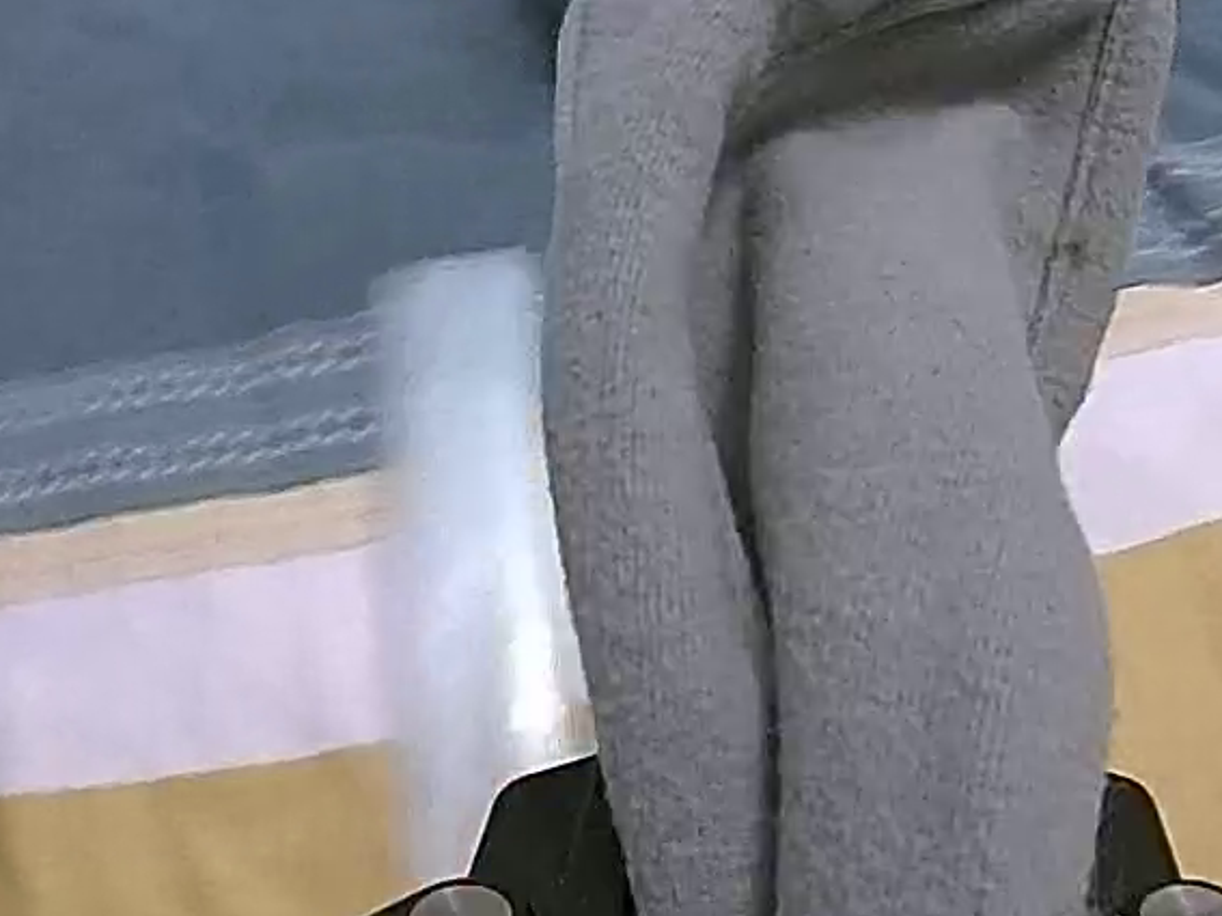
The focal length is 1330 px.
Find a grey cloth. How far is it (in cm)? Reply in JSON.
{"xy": [867, 386], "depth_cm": 9.6}
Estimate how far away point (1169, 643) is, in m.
0.306
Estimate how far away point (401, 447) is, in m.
0.332
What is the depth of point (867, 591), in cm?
8.8
